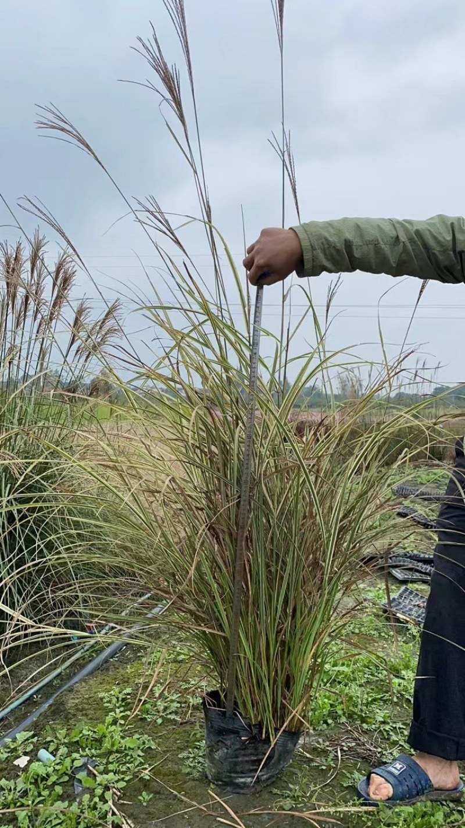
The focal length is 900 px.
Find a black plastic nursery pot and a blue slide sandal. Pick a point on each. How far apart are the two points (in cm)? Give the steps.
Black plastic nursery pot: pixel (242, 749), depth ≈ 215.1 cm
Blue slide sandal: pixel (407, 785), depth ≈ 221.1 cm
Offset across the image ≈ 42.0 cm
Depth offset = 221.1 − 215.1 = 6.0 cm
Distance = √(offset across the image² + depth offset²) = √(42.0² + 6.0²) = 42.4 cm
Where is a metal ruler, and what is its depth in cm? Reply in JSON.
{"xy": [242, 502], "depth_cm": 196.5}
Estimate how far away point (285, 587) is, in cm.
209.2
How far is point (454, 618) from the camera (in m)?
2.208
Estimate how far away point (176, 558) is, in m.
2.162
